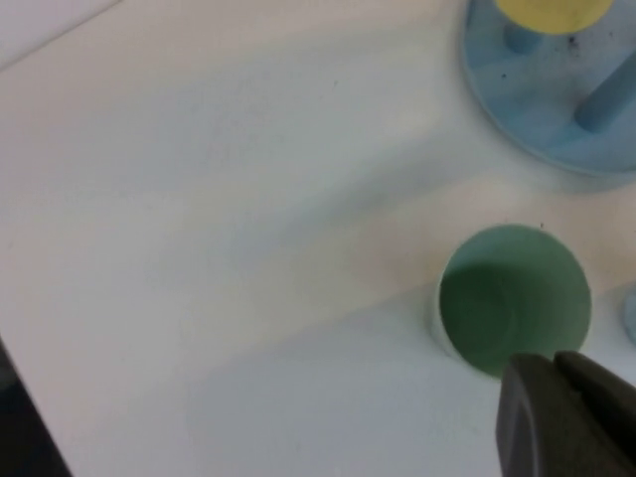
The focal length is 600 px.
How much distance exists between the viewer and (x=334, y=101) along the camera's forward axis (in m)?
0.43

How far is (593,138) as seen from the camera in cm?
41.6

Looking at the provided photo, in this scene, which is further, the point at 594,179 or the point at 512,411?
the point at 594,179

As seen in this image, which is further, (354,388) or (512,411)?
(354,388)

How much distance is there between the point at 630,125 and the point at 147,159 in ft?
1.10

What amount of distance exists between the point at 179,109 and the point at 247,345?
176 millimetres

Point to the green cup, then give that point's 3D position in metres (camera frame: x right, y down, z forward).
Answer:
(516,299), at (0.128, 0.034, 0.383)

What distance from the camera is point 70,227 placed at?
0.41 metres

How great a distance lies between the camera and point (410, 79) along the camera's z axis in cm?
43.6

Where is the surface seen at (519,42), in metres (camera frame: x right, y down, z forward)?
(0.146, -0.146, 0.431)

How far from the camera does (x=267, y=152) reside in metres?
0.42

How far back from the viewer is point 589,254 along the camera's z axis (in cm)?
40.3

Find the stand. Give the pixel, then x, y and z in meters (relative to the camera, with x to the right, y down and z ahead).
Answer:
[497, 80], at (0.130, -0.118, 0.428)

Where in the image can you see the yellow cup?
[552, 13]

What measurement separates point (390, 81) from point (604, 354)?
0.23 metres

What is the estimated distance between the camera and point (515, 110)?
423mm

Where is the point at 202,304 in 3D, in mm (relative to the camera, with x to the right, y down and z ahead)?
(-75, 39, 400)

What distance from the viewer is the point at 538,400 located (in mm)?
91

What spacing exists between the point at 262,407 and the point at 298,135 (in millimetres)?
188

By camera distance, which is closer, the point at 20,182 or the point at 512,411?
the point at 512,411
